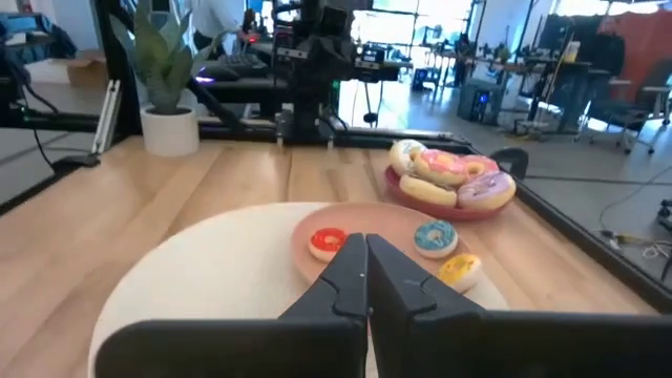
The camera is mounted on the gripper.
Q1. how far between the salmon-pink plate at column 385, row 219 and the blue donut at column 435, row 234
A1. 7.1 cm

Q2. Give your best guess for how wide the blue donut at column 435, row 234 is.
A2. 4.5 cm

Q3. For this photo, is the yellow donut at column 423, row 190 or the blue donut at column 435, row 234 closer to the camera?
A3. The blue donut

